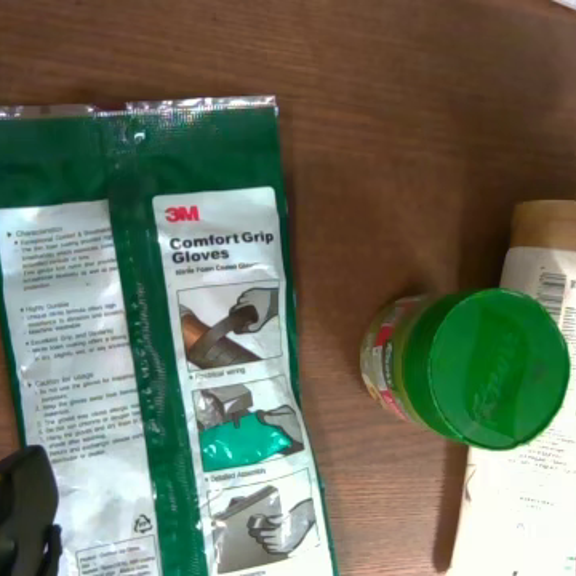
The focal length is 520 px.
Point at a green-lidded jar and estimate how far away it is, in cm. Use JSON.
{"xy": [466, 360], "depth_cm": 20.5}
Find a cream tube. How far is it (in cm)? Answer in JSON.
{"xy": [519, 528], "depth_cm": 27.6}
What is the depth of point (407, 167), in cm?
29.8
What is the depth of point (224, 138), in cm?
25.8
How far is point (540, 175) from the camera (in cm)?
32.0
